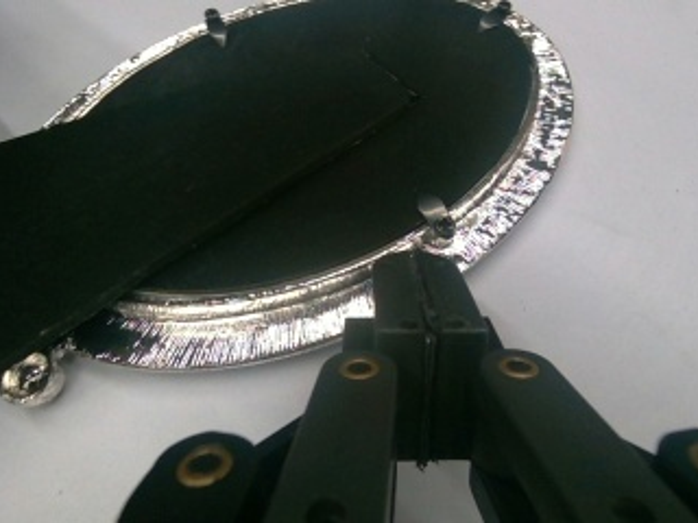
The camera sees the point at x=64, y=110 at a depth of 15 cm.
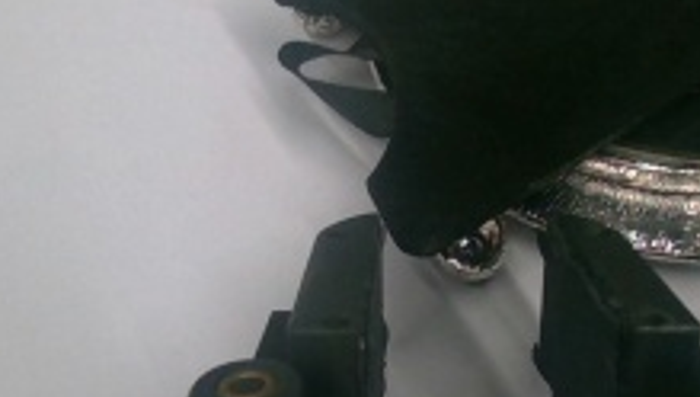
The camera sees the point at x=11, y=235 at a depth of 13 cm.
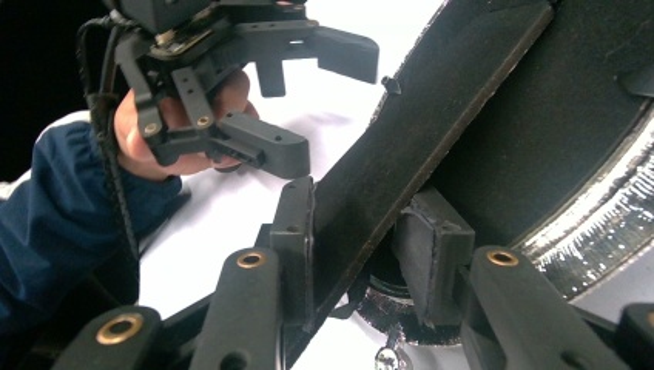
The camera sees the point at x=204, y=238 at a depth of 25 cm.
